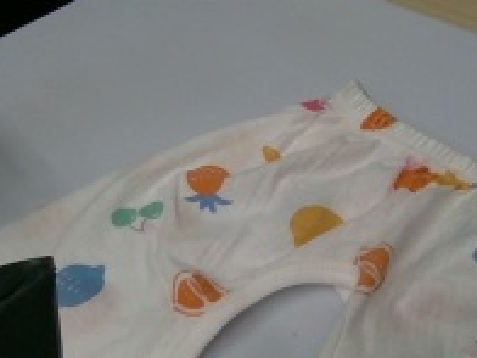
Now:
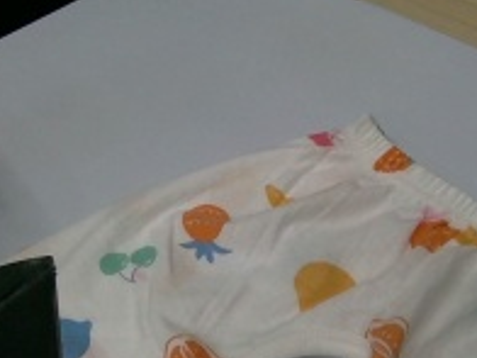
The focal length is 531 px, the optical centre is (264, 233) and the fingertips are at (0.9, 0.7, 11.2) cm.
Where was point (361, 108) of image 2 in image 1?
[349, 77]
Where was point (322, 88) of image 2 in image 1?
[313, 64]
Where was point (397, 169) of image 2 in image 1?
[382, 126]
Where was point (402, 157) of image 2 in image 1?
[386, 116]
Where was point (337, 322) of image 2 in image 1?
[328, 254]
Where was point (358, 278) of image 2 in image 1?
[347, 217]
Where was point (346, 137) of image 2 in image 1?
[335, 102]
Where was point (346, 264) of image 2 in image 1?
[336, 206]
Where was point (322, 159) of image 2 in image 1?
[314, 122]
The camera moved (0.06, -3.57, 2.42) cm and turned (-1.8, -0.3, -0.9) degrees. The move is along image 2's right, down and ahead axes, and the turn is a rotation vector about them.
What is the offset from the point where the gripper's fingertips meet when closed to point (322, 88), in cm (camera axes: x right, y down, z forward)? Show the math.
In image 1: (313, 64)
Lens distortion: small
Corrected for the turn = (313, 64) rotated by (1.8, 0.3, 0.9) degrees = (319, 46)
Shift in y = 46 − 88 = -42 px
Pixels from centre = 46 − 233 = -187 px
Depth = (focal length × move down − pixels from centre × move ahead) ÷ shift = (531 × (-3.57) − (-187) × 2.42) ÷ (-42) = (-1895.67 − (-452.54)) ÷ (-42) = -1443.13 ÷ (-42) = 34.4 cm
Right of the camera = (x − centre x) × depth ÷ focal length = (322 − 264) × 34.4 ÷ 531 = 3.8 cm
Down from the camera = (y − centre y) × depth ÷ focal length = (88 − 233) × 34.4 ÷ 531 = -9.4 cm
From the fingertips = (right, down, depth) − fingertips = (3.8, -9.4, 34.4) − (0.9, 0.7, 11.2) = (2.9, -10.1, 23.2) cm
If I closed now, would that point be between the fingertips? no
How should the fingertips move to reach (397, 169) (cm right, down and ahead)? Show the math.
In image 1: (382, 126)
Lens distortion: small
Corrected for the turn = (382, 126) rotated by (1.8, 0.3, 0.9) degrees = (388, 110)
Shift in y = 110 − 169 = -59 px
Pixels from centre = 110 − 233 = -123 px
Depth = (focal length × move down − pixels from centre × move ahead) ÷ shift = (531 × (-3.57) − (-123) × 2.42) ÷ (-59) = (-1895.67 − (-297.66)) ÷ (-59) = -1598.01 ÷ (-59) = 27.1 cm
Right of the camera = (x − centre x) × depth ÷ focal length = (397 − 264) × 27.1 ÷ 531 = 6.8 cm
Down from the camera = (y − centre y) × depth ÷ focal length = (169 − 233) × 27.1 ÷ 531 = -3.3 cm
From the fingertips = (right, down, depth) − fingertips = (6.8, -3.3, 27.1) − (0.9, 0.7, 11.2) = (5.9, -4.0, 15.9) cm
If I closed now, would that point be between the fingertips? no
